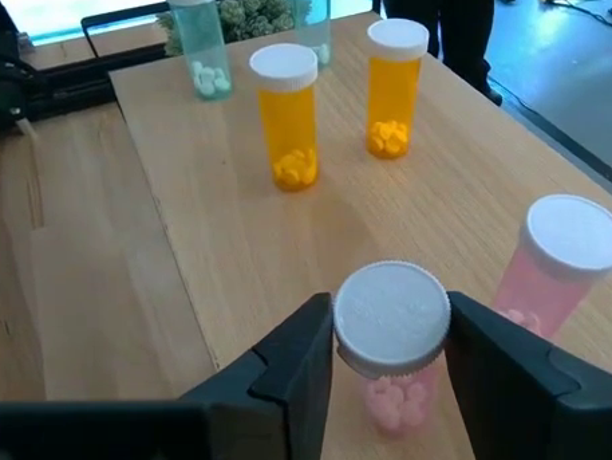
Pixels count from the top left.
Making a two-panel strip of the yellow bottle at [283, 65] and the white ribbed cap at [399, 35] arranged as they are in the photo, which panel goes on the left, the white ribbed cap at [399, 35] or the yellow bottle at [283, 65]?
=> The yellow bottle
To shove the white ribbed cap at [399, 35] toward the middle of the image, which side of it do you press on, right or left?
=> Right
